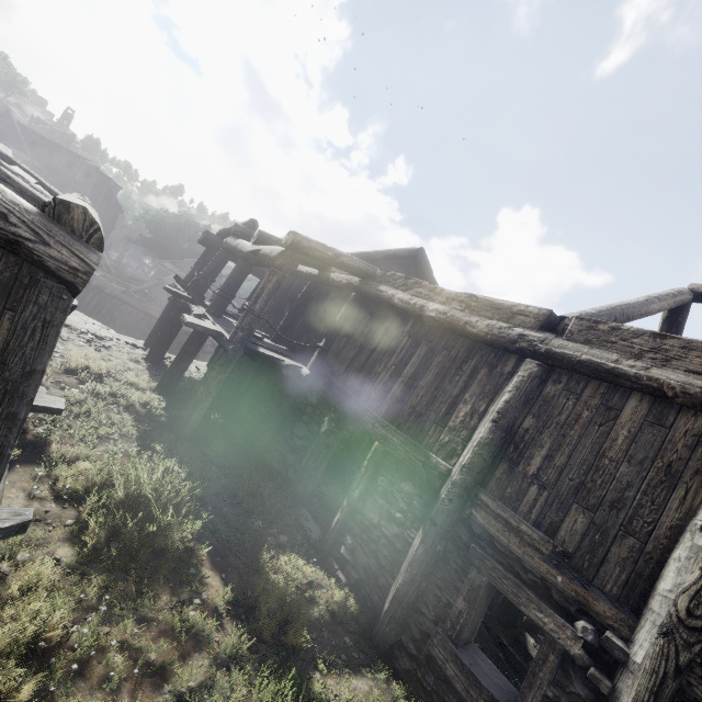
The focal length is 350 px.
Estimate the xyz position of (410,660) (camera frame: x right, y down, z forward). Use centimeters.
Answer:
(80, 414, 469)

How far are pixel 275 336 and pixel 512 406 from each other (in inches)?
291

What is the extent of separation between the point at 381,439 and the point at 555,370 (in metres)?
3.10

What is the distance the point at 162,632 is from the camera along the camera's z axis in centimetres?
369

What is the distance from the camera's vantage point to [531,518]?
14.7 feet

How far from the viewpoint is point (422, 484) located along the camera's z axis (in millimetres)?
5621

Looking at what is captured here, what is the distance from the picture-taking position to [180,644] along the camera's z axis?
3.66 meters

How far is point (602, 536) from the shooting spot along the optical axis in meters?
3.96

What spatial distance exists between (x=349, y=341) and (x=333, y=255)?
2035 millimetres

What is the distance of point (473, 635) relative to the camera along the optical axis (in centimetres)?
460

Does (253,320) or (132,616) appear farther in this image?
(253,320)

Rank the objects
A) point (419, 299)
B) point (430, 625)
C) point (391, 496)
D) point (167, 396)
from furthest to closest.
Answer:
1. point (167, 396)
2. point (419, 299)
3. point (391, 496)
4. point (430, 625)

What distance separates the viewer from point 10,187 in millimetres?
4094

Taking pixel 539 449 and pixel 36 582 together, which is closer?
pixel 36 582

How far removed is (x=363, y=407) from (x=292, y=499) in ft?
7.61

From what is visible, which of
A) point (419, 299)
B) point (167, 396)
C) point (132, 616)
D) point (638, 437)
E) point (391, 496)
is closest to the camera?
point (132, 616)

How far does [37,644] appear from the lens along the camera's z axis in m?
3.00

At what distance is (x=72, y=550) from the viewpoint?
154 inches

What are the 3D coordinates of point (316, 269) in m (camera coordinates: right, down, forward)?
(-1.05, -2.47, 10.62)

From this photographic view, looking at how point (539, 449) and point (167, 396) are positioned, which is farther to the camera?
point (167, 396)

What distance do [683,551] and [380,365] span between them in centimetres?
505

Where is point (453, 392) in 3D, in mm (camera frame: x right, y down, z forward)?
(1743, 699, 5965)

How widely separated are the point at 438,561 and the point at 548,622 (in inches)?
56.9
